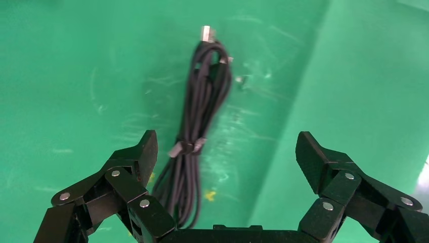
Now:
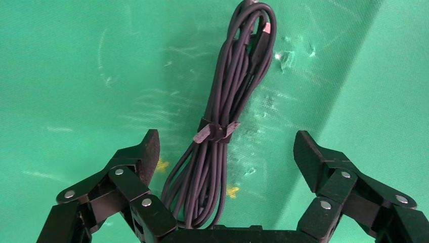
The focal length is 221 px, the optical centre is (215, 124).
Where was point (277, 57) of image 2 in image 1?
[238, 80]
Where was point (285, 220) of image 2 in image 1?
[258, 218]
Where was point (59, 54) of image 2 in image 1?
[59, 90]
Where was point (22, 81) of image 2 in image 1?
[30, 113]
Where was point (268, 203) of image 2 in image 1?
[242, 204]
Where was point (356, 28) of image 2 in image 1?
[302, 52]
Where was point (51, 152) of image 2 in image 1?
[56, 170]
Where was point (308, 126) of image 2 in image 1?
[270, 136]
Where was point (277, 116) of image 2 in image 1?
[243, 129]
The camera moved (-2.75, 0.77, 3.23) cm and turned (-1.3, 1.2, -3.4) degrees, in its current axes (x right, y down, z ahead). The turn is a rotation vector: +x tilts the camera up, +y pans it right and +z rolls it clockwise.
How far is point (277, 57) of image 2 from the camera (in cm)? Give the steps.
In image 1: (238, 80)
Lens distortion: small
Without the rotation = (238, 80) rotated by (1.3, -1.2, 3.4) degrees = (236, 76)
Shift in x = 236 - 277 = -41 px
Pixels from centre = 236 - 215 = 21 px
Depth = (focal length · move right - pixels from centre · move ahead) / shift = (221 · (-2.75) - 21 · 3.23) / (-41) = (-607.75 - 67.83) / (-41) = -675.58 / (-41) = 16.5 cm
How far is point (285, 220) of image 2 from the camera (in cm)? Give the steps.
In image 1: (258, 218)
Lens distortion: small
Without the rotation = (258, 218) rotated by (1.3, -1.2, 3.4) degrees = (247, 214)
Shift in x = 247 - 285 = -38 px
Pixels from centre = 247 - 215 = 32 px
Depth = (focal length · move right - pixels from centre · move ahead) / shift = (221 · (-2.75) - 32 · 3.23) / (-38) = (-607.75 - 103.36) / (-38) = -711.11 / (-38) = 18.7 cm
